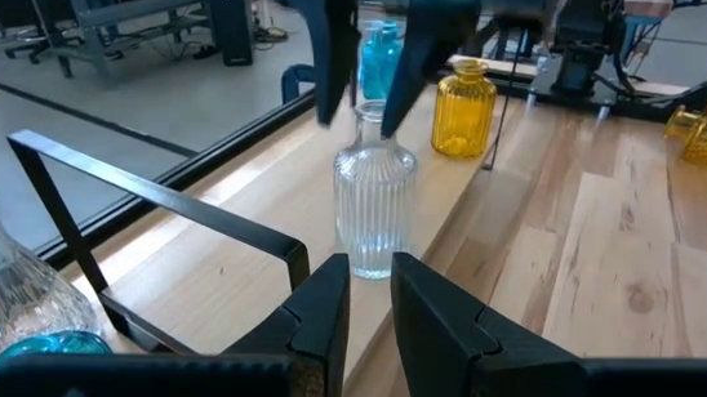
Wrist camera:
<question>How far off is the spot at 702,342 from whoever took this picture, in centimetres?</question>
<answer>The depth is 32.8 centimetres.</answer>
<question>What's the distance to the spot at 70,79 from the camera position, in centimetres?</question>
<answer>Somewhere near 338.2 centimetres.</answer>
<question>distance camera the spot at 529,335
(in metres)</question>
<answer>The camera is 0.066 metres from the spot at 529,335.</answer>
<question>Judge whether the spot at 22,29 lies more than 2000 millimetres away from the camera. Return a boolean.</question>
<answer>true</answer>
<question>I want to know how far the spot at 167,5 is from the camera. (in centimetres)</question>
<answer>I'd estimate 333.0 centimetres.</answer>
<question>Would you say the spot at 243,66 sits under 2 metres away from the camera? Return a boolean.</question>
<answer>false</answer>
